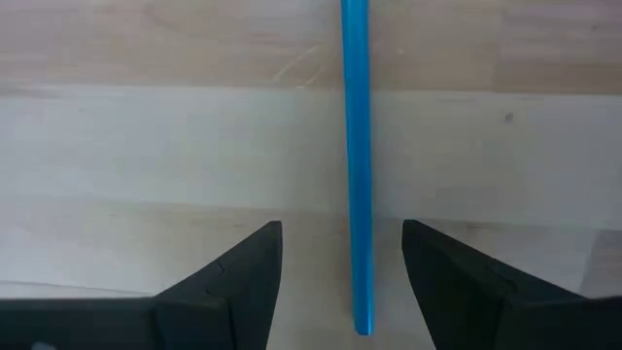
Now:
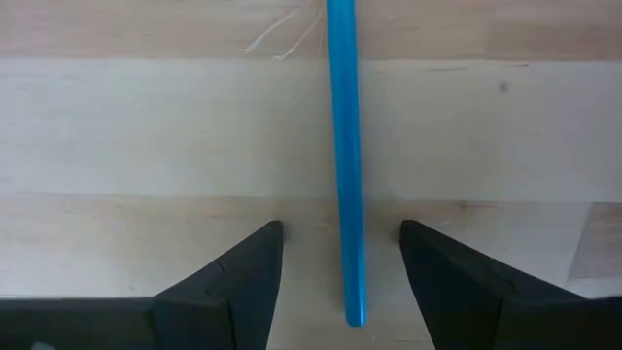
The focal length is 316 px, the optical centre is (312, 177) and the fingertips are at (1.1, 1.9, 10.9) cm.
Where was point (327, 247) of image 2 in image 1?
[339, 258]
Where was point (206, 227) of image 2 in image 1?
[228, 234]
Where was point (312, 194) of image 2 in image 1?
[326, 209]
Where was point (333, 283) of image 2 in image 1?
[344, 293]
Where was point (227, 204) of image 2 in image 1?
[250, 215]
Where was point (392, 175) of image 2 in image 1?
[401, 194]
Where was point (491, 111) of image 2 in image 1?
[497, 139]
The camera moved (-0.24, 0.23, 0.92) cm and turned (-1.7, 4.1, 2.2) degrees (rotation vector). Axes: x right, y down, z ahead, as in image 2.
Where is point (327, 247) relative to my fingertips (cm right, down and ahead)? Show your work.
Same point in image 1: (339, 258)
Lens distortion: small
Corrected for the turn = (339, 258) rotated by (1.7, -4.1, -2.2) degrees = (319, 247)
Disparity in x = 319 - 327 = -8 px, too small to triangulate
Depth ≈ 10.6 cm
Right of the camera = (x - centre x) · depth / focal length = (327 - 312) · 10.6 / 316 = 0.5 cm
Down from the camera = (y - centre y) · depth / focal length = (247 - 177) · 10.6 / 316 = 2.3 cm
From the fingertips = (right, down, depth) - fingertips = (0.5, 2.3, 10.6) - (1.1, 1.9, 10.9) = (-0.6, 0.4, -0.3) cm
Would the fingertips close on that exact spot? yes
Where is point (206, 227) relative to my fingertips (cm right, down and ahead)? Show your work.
Same point in image 1: (228, 234)
Lens distortion: small
Corrected for the turn = (228, 234) rotated by (1.7, -4.1, -2.2) degrees = (206, 229)
Disparity in y = 229 - 227 = 2 px, too small to triangulate
Depth ≈ 10.4 cm
Right of the camera = (x - centre x) · depth / focal length = (206 - 312) · 10.4 / 316 = -3.5 cm
Down from the camera = (y - centre y) · depth / focal length = (227 - 177) · 10.4 / 316 = 1.6 cm
From the fingertips = (right, down, depth) - fingertips = (-3.5, 1.6, 10.4) - (1.1, 1.9, 10.9) = (-4.6, -0.3, -0.5) cm
Would the fingertips close on that exact spot? maybe
